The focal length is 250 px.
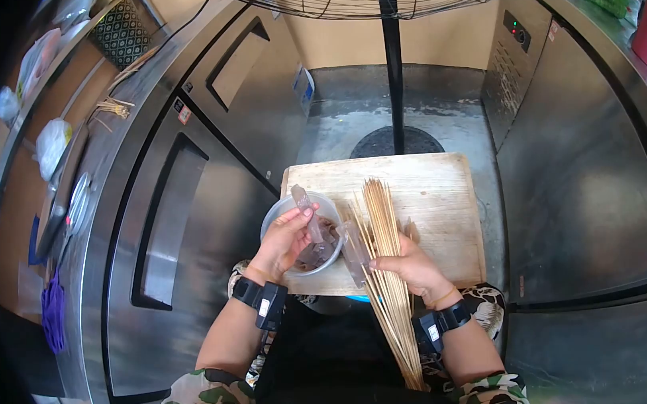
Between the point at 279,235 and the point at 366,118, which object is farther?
the point at 366,118

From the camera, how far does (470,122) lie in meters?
1.021

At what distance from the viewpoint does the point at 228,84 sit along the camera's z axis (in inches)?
19.79

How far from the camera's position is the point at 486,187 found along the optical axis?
880mm

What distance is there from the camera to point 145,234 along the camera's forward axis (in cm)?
32.9

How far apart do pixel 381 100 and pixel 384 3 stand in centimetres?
74.6

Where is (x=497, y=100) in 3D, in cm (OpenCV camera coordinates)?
(67.3, -41.7, 73.0)

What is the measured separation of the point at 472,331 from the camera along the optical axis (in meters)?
0.277

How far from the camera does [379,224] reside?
0.391m

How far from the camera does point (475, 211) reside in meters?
0.497

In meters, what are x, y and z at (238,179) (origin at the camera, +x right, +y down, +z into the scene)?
(-0.214, -0.057, 0.587)

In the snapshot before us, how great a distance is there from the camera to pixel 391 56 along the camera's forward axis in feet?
1.605

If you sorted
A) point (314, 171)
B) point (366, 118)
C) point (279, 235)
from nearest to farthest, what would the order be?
point (279, 235), point (314, 171), point (366, 118)

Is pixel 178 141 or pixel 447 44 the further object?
pixel 447 44

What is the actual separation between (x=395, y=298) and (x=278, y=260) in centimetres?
19.3

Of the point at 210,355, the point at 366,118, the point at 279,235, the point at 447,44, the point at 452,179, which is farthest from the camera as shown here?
the point at 366,118

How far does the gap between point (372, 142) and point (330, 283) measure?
28.06 inches

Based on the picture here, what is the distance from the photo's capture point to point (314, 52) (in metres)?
0.917

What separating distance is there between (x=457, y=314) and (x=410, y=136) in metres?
0.869

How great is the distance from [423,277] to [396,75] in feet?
1.602

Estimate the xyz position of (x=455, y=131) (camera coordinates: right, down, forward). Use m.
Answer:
(0.621, -0.344, 1.020)

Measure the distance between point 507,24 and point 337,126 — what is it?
3.010ft

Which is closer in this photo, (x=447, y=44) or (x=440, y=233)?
(x=440, y=233)
